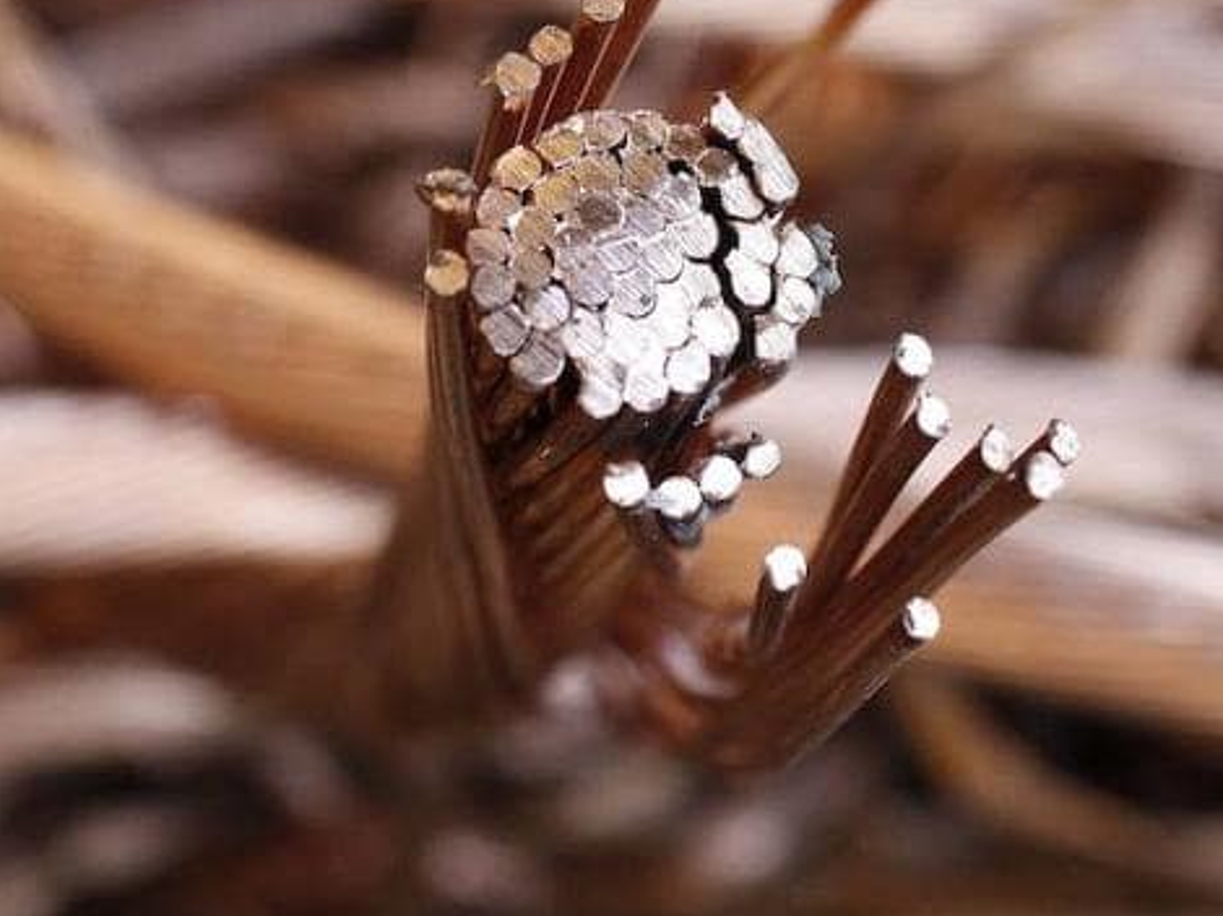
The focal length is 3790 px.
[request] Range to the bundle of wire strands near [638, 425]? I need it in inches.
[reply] 9.4 inches
